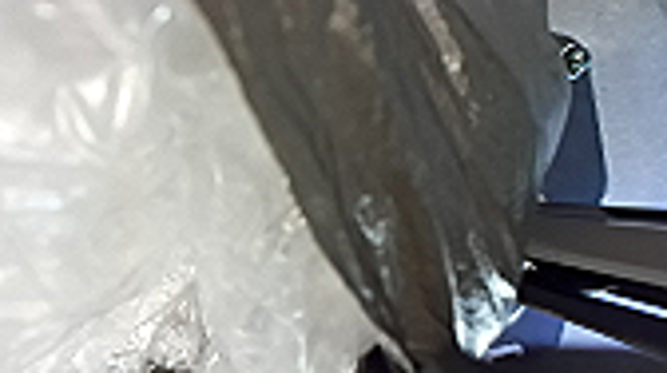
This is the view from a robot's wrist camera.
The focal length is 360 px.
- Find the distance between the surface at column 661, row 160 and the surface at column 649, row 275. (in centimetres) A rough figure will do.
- Roughly 120cm
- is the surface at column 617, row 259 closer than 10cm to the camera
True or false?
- False
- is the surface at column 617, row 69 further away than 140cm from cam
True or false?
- False
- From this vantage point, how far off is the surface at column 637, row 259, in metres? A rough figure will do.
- Roughly 0.21m
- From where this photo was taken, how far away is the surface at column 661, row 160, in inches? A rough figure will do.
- Roughly 43in
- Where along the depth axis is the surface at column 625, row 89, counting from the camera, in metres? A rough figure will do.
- Roughly 1.04m
